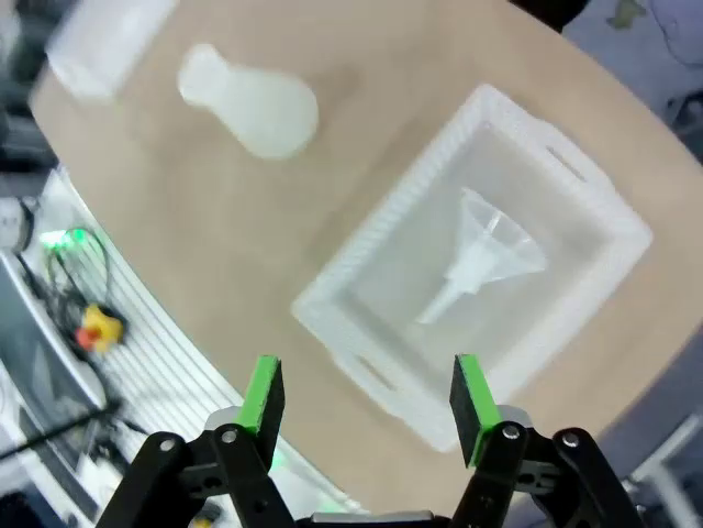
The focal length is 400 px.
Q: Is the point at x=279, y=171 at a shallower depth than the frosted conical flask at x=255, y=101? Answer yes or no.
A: No
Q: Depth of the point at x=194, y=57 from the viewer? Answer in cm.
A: About 49.2cm
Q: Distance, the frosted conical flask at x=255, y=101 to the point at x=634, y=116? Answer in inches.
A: About 16.2in
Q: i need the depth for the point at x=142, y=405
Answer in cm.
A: About 74.2cm
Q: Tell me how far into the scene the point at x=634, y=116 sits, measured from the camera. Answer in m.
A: About 0.344m
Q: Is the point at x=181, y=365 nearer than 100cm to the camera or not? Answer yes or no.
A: Yes
